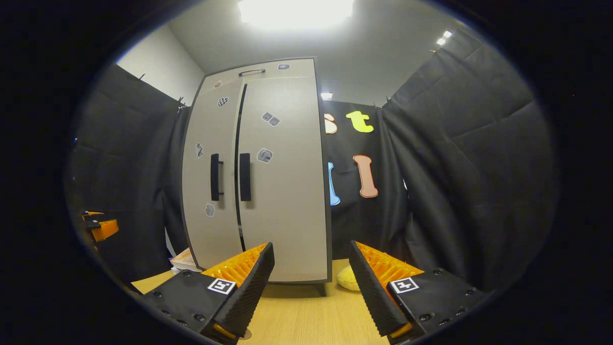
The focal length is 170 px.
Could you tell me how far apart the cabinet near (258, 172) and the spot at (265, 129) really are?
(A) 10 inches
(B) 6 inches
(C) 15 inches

B

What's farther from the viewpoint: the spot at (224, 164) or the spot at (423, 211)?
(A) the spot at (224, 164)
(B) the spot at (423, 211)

B

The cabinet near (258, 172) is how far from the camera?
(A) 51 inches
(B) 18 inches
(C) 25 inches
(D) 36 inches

B

